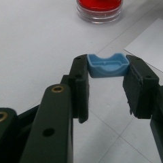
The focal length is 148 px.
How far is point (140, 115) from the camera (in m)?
0.091
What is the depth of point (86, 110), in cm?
8.6
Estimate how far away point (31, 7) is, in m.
0.277
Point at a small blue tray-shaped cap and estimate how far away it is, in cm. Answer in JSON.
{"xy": [108, 64], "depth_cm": 10.6}
